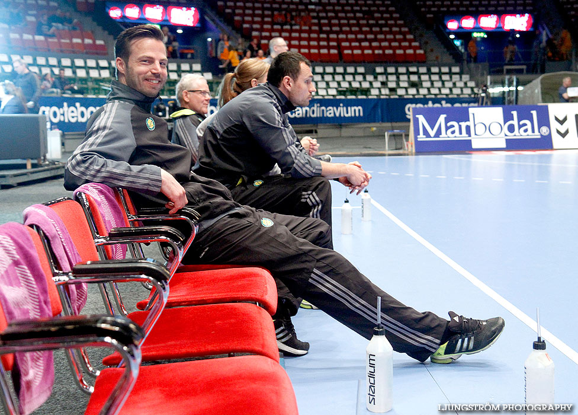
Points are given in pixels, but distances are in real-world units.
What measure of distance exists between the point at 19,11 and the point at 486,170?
647 inches

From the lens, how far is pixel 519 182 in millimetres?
7973

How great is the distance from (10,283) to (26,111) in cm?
1062

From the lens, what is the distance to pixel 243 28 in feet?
72.9

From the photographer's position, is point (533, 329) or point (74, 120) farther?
point (74, 120)

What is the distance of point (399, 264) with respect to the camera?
3979 mm

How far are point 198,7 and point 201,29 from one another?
47.5 inches

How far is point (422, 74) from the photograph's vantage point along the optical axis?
21.2 m

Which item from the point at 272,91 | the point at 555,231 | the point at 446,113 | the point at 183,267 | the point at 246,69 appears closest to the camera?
the point at 183,267

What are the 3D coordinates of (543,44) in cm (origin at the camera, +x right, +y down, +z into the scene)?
(1047, -671, 2291)

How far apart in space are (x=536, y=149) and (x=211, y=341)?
13.4 metres

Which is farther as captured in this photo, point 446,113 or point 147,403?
point 446,113

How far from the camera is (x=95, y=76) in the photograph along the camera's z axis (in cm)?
1697

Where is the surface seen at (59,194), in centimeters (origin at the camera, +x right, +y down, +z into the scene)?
(-321, -19, 779)

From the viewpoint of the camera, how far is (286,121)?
349 centimetres

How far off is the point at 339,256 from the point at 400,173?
25.3 ft

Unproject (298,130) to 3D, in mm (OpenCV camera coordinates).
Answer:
(311, -2596, 18844)

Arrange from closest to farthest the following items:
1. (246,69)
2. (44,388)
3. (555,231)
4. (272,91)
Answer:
(44,388) → (272,91) → (246,69) → (555,231)

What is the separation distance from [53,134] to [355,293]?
35.6ft

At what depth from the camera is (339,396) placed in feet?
6.93

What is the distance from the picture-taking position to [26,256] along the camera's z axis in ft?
4.13

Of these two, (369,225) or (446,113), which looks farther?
(446,113)

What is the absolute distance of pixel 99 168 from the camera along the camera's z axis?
218cm
